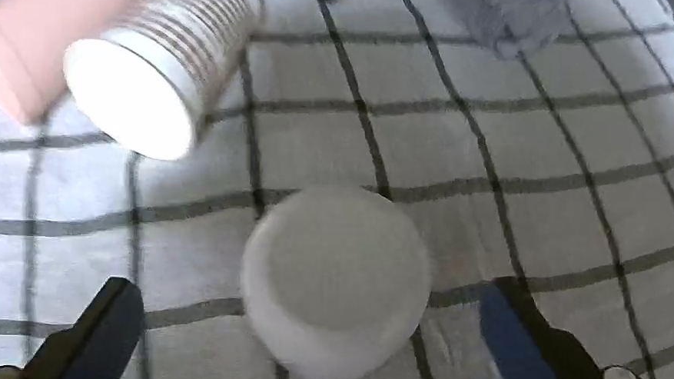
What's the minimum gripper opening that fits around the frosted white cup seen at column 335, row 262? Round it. 6 cm
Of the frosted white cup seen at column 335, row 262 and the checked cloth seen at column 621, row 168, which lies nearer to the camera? the frosted white cup
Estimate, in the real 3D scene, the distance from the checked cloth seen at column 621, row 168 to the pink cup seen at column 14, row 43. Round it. 34 cm
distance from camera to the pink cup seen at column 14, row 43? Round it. 20 cm
